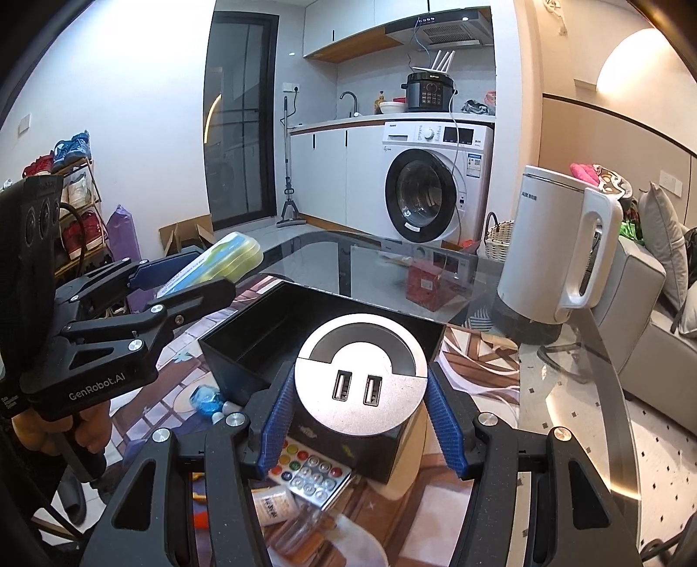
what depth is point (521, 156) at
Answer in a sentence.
Looking through the camera, point (521, 156) is about 35.5 inches away.
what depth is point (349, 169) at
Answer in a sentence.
Looking through the camera, point (349, 169) is about 65.8 inches away.
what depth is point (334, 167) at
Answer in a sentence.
Looking through the camera, point (334, 167) is about 70.0 inches away.
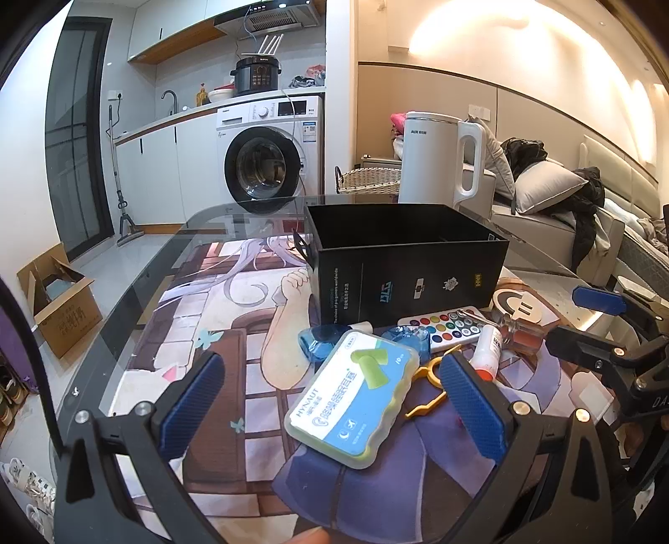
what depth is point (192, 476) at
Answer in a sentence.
Looking through the camera, point (192, 476) is about 3.7 inches away.
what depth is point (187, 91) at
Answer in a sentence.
Looking through the camera, point (187, 91) is about 59.4 inches away.
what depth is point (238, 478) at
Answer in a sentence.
Looking through the camera, point (238, 478) is about 3.9 inches away.
